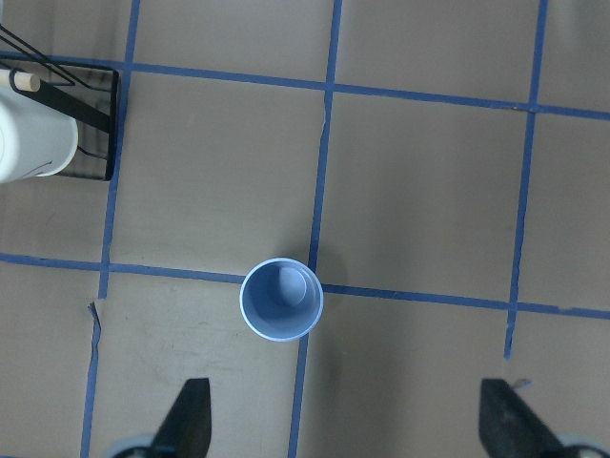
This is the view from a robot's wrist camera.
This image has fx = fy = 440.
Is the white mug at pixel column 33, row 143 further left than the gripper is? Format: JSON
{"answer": true}
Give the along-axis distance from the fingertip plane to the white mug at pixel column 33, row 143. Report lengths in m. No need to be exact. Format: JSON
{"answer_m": 0.24}
